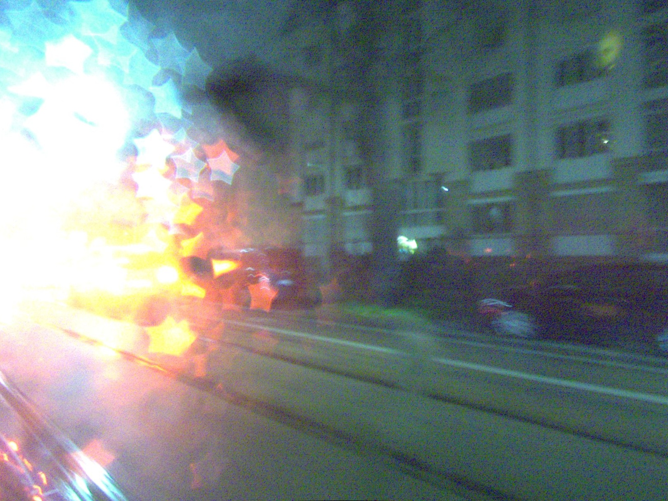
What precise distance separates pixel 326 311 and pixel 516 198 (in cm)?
1162

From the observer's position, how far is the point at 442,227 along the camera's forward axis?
2147 cm

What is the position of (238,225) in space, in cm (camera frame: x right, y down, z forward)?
(-784, -200, 3457)

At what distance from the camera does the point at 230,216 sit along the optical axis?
34.2 metres

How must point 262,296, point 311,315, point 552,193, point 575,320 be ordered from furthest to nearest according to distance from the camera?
point 552,193 → point 262,296 → point 311,315 → point 575,320

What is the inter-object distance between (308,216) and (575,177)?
15941 millimetres

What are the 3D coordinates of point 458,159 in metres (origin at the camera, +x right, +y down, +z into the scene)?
(6.07, -4.31, 20.12)

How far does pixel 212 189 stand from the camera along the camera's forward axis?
121 ft

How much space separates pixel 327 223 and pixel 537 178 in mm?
12744

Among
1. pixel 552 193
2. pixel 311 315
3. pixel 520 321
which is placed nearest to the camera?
pixel 520 321

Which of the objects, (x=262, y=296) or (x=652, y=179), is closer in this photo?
(x=262, y=296)

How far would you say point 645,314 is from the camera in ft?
21.0

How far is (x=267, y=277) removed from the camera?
43.7ft

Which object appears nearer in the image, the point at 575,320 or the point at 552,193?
the point at 575,320

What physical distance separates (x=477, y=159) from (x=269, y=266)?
11.8 meters

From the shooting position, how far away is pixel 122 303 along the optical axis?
1149 cm

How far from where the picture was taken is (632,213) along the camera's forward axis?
50.2 ft

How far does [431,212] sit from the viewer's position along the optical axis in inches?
857

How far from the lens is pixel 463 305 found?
1115 cm

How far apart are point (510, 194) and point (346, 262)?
823 cm

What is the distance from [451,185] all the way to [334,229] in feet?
27.0

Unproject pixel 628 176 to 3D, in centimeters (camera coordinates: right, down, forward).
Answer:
(1107, -269, 1535)

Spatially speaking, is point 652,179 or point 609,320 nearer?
point 609,320
